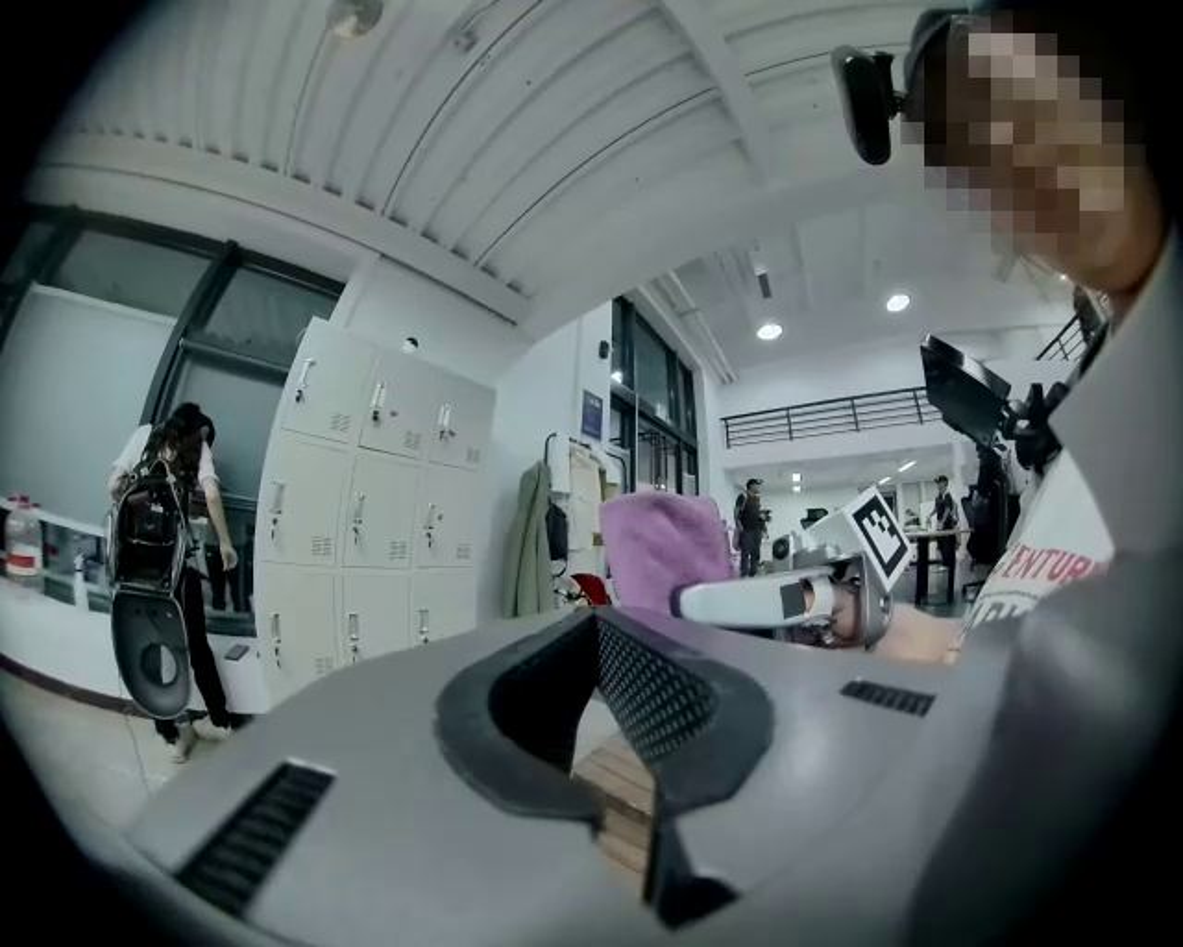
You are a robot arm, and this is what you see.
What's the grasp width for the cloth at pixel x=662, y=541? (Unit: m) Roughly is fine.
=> 0.06 m
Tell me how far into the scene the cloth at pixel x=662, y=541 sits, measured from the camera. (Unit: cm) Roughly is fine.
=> 16 cm
